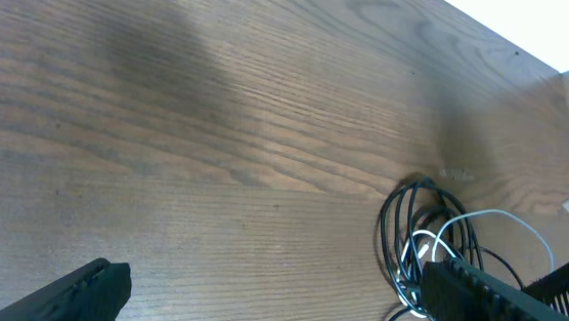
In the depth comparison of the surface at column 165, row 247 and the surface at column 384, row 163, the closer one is the surface at column 165, row 247.
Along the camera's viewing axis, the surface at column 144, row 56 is 0.27 metres out.
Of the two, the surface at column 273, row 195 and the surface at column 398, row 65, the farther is the surface at column 398, row 65.
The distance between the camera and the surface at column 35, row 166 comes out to 0.21 metres.
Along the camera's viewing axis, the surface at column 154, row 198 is 0.25 metres out.
